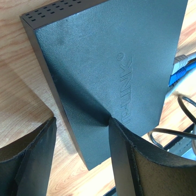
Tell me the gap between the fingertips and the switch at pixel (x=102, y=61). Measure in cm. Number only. 6.1
